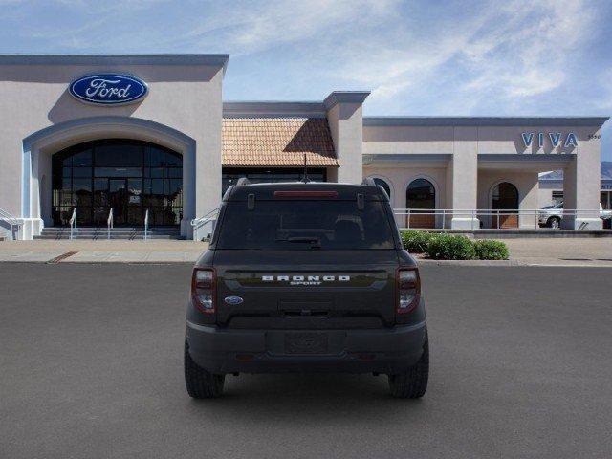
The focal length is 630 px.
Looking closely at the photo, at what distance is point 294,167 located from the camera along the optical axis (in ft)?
100

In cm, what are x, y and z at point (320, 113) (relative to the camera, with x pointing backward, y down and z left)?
(-3142, -581, -74)

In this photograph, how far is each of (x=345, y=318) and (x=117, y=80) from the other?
24.4 m

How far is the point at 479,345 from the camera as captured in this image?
7.41m

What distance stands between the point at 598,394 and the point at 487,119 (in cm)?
2911

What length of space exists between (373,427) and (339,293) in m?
1.01

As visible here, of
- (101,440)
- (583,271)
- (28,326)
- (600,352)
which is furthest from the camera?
(583,271)

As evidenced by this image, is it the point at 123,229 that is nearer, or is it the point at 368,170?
the point at 123,229

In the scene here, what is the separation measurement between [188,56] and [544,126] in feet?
61.9

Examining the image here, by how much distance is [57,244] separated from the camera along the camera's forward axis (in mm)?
23781

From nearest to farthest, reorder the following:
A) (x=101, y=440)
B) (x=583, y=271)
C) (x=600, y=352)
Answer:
(x=101, y=440) → (x=600, y=352) → (x=583, y=271)

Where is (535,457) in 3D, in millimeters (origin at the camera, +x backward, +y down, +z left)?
(-4035, 1464, -1476)

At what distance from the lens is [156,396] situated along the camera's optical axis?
534cm

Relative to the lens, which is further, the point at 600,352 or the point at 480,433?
the point at 600,352

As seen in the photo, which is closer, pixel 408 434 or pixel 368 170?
pixel 408 434

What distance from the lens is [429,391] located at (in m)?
5.47

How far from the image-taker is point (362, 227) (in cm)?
502

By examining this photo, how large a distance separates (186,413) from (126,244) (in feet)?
65.0

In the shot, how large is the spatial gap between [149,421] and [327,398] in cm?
148

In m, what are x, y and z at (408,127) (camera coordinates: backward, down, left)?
(-32.94, -5.33, -5.38)

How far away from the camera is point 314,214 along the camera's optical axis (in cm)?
524

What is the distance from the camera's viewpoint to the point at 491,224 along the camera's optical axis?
1420 inches

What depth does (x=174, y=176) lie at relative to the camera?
31.1 metres
